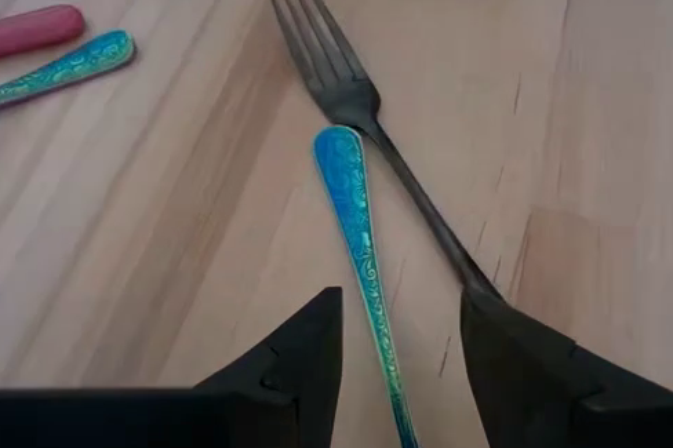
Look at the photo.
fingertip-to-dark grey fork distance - 0.115 metres
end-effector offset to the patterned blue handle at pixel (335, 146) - left: 0.025 metres / up: 0.028 metres / forward: 0.084 metres
